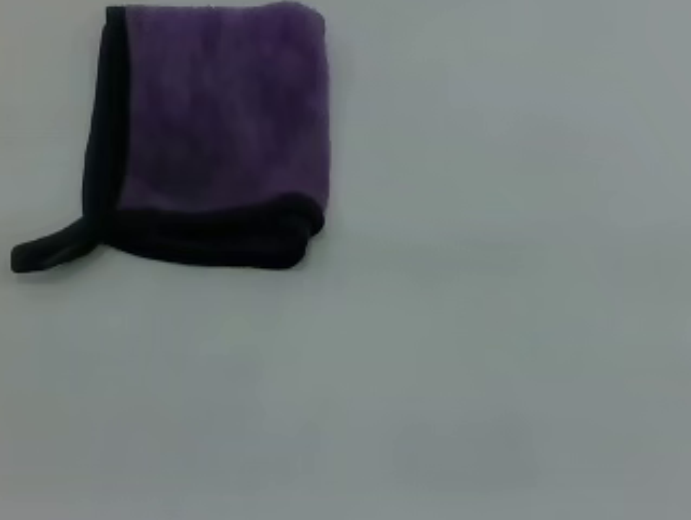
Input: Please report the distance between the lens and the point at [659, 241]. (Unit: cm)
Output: Approximately 56 cm
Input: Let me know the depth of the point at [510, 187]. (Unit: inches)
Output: Approximately 23 in
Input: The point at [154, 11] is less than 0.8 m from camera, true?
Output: Yes
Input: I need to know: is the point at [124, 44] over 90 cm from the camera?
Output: No
